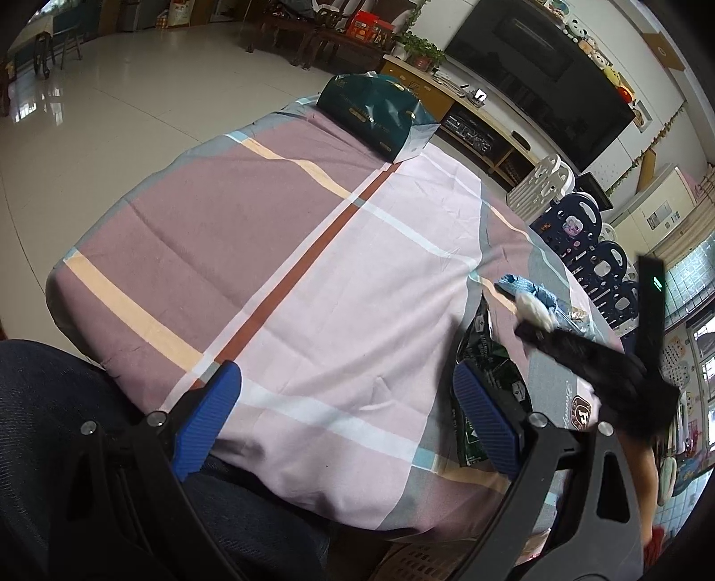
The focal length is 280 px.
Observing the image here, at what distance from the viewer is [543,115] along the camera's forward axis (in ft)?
5.171

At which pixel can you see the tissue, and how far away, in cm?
(534,310), 20.0 cm

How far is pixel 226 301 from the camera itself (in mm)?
163

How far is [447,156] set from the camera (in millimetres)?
441

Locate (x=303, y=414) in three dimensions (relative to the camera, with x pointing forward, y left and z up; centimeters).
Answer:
(14.3, 2.4, -7.2)

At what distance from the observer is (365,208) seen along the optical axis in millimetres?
263

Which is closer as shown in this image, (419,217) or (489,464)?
(489,464)

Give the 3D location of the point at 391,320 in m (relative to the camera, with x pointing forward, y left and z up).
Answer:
(0.206, -0.034, -0.025)

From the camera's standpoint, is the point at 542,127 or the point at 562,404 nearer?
the point at 562,404

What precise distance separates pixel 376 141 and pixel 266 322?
0.282m

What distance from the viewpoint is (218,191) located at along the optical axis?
0.658 feet

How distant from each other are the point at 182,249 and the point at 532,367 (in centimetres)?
36.2

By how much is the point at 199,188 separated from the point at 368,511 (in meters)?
0.268

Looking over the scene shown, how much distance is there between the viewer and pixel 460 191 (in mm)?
383

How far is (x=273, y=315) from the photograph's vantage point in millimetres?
172

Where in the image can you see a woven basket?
[415,563]

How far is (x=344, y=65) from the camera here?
6.522ft

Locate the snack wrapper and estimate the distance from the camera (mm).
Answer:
(483,349), 189 mm

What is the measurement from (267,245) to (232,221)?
0.035 metres

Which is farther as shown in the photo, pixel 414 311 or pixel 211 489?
pixel 414 311
